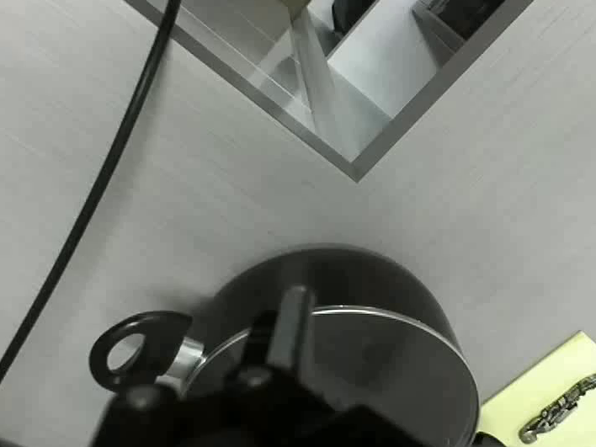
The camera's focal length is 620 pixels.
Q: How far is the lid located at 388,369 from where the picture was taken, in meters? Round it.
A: 0.50 meters
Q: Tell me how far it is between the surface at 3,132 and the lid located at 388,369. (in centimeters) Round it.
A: 34 centimeters
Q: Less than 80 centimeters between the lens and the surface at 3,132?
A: Yep
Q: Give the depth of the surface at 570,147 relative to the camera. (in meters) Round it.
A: 0.50 meters
